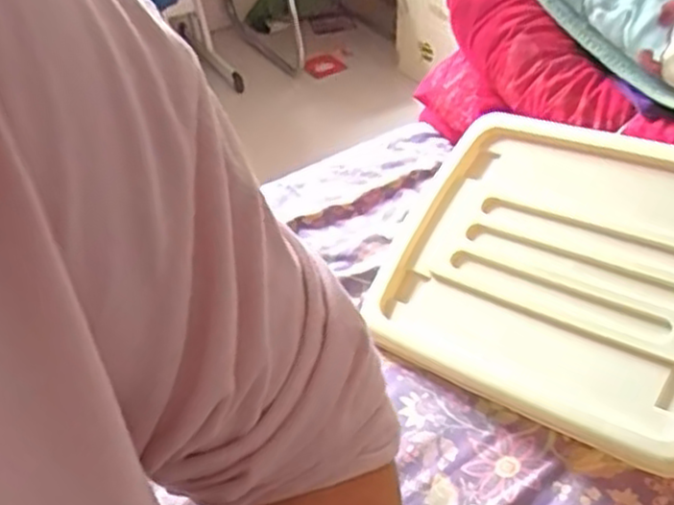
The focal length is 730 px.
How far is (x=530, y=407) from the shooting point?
0.797m

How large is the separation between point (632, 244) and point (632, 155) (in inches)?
4.48

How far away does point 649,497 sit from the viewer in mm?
730

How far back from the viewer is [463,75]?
1.161 meters

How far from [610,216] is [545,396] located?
235mm

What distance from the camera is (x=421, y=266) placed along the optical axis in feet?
3.167

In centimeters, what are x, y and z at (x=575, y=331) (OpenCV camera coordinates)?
(27.6, 9.0, 80.7)

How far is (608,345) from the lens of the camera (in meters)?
0.780

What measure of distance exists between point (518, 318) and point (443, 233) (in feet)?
0.606

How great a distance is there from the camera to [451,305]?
91.4 cm

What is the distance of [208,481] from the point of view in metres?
0.301

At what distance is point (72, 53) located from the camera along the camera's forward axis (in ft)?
0.651

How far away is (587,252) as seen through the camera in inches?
33.76

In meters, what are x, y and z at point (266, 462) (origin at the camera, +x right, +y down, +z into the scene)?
(-0.028, 0.085, 0.295)

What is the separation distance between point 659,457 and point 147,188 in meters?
0.647

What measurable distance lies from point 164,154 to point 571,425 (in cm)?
65.2

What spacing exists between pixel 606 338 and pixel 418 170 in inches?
18.73

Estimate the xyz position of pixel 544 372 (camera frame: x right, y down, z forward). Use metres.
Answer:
(0.241, 0.137, 0.807)
